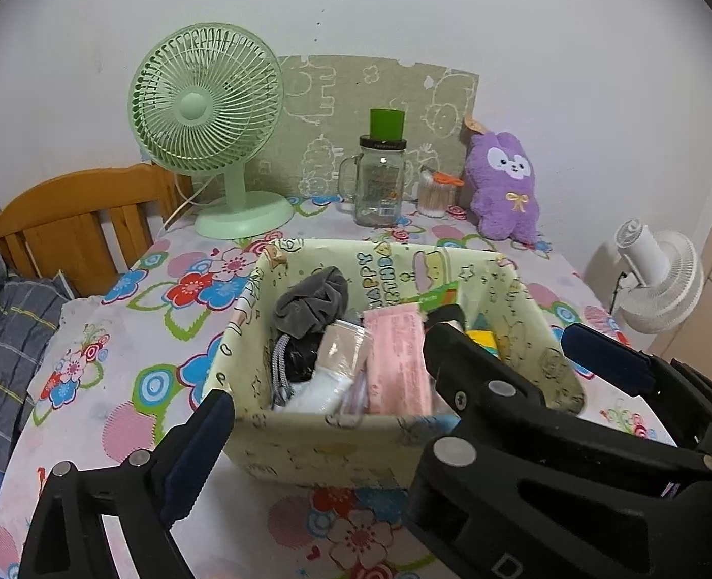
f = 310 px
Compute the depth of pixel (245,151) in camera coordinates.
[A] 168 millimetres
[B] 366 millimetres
[B]
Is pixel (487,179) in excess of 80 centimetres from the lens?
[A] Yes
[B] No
[B]
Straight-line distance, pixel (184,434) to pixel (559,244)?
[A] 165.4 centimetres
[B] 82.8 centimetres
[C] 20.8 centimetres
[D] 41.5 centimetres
[B]
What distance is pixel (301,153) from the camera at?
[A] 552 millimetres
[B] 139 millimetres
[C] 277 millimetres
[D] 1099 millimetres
[A]
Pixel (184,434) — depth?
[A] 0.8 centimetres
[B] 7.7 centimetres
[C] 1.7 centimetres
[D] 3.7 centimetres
[B]
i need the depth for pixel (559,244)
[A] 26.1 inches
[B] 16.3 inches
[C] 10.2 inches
[A]
